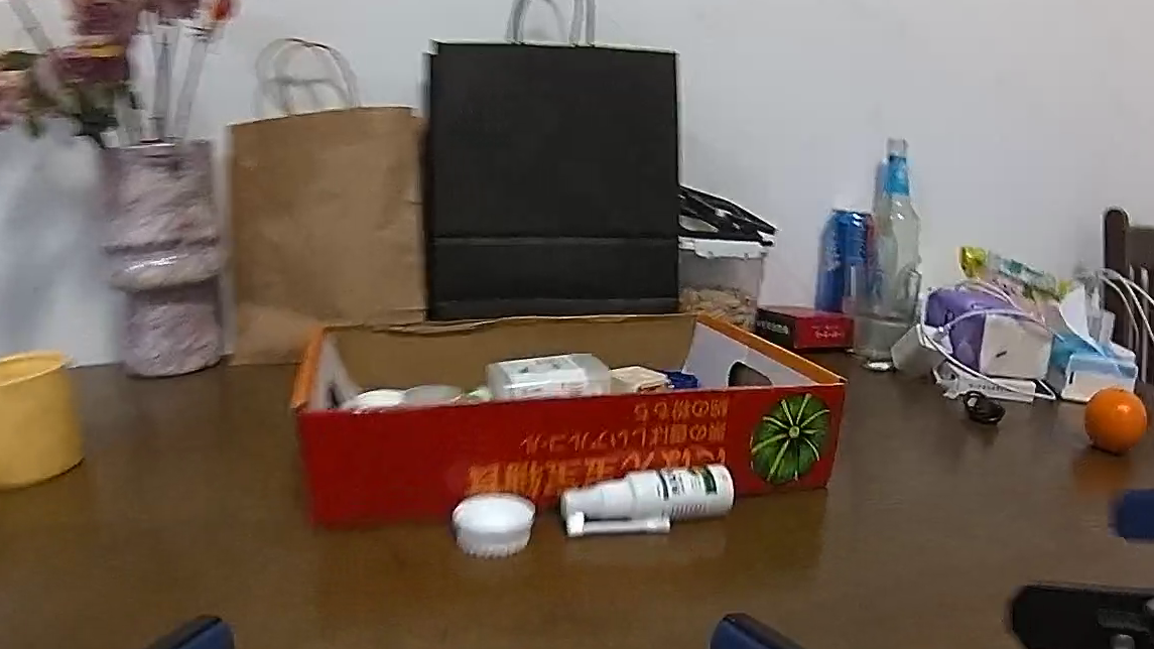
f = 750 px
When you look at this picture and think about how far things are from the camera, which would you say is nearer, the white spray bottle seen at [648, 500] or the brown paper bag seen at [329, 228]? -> the white spray bottle
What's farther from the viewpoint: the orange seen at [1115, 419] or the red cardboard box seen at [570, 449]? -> the orange
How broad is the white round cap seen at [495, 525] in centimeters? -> approx. 4.2 cm
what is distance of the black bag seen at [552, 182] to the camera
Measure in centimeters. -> approx. 71.7 cm
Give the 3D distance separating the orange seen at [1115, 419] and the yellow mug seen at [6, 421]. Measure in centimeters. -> approx. 88.9 cm
